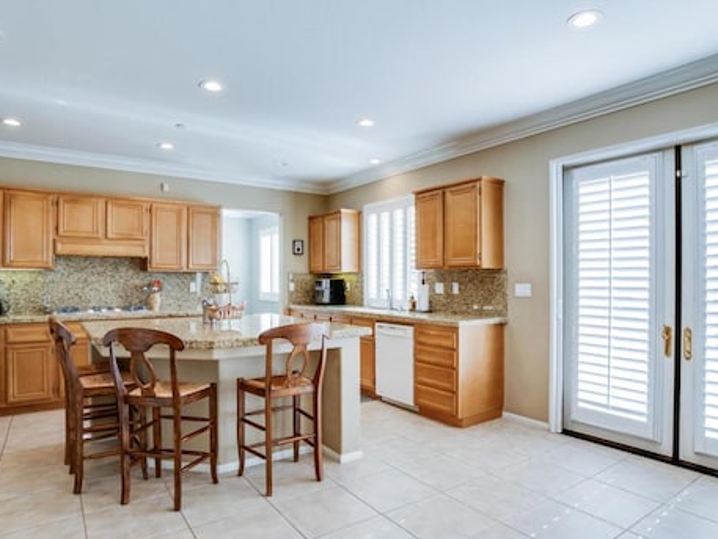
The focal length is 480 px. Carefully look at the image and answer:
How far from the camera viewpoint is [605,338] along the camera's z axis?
3.70 meters

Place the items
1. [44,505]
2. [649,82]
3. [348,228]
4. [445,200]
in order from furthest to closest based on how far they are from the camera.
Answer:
[348,228], [445,200], [649,82], [44,505]

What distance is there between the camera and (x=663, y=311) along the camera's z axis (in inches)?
131

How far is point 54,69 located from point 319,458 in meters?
3.12

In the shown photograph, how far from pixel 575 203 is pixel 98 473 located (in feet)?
13.4

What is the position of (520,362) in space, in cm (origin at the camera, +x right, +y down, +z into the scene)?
(148, 85, 428)

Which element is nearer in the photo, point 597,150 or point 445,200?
point 597,150

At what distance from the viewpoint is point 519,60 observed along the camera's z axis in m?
3.11

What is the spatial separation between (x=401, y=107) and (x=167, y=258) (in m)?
3.33

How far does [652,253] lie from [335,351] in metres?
2.41

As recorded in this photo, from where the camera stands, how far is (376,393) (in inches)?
201

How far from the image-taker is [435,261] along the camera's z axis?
481 centimetres

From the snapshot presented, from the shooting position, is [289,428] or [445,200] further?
[445,200]

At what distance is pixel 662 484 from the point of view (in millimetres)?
2932

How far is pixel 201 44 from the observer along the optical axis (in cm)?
301

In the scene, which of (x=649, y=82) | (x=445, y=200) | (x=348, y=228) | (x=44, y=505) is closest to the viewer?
(x=44, y=505)

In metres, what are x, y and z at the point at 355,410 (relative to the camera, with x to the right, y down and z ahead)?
(-0.02, 1.04, 3.47)

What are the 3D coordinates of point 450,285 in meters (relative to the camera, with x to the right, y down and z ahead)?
(0.98, 0.17, 5.09)

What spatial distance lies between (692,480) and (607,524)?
1.01m

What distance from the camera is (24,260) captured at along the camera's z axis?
4.98m

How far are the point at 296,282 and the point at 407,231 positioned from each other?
2031 millimetres

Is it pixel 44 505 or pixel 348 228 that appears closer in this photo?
pixel 44 505

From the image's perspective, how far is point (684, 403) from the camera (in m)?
3.22
